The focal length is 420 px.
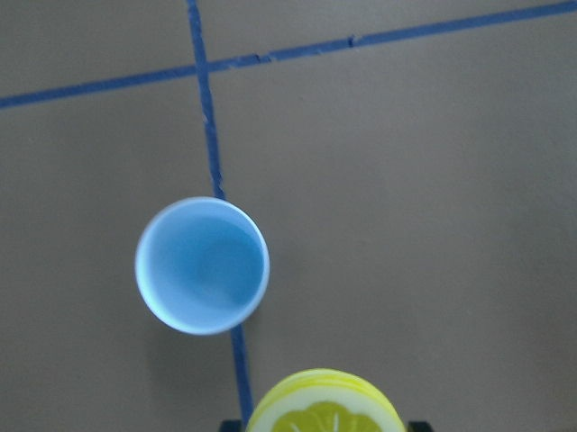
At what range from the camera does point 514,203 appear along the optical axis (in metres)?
0.32

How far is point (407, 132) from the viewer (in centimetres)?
33.6

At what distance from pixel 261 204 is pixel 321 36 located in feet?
0.50

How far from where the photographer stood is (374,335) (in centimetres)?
31.1

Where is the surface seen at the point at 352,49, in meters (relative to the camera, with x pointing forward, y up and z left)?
(0.349, 0.139, -0.052)

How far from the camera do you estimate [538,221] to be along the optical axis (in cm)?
32.1

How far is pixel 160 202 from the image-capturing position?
0.33 m

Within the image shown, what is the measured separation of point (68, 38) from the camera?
0.36 meters

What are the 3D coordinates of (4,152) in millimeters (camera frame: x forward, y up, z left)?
(345, 52, 237)

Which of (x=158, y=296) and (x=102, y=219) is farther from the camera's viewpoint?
(x=102, y=219)

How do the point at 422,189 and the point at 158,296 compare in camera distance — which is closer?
the point at 158,296

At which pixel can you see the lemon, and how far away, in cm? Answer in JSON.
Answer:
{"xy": [325, 409], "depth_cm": 13.4}

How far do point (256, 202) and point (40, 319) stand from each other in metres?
0.19

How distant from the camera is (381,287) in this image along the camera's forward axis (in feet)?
1.04

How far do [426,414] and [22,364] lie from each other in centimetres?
30.4

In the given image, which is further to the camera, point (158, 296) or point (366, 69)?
point (366, 69)

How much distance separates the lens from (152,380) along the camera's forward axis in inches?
12.24

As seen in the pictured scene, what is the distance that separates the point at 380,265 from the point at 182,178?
0.561 ft

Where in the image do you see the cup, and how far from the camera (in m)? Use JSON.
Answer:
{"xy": [203, 265], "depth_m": 0.319}
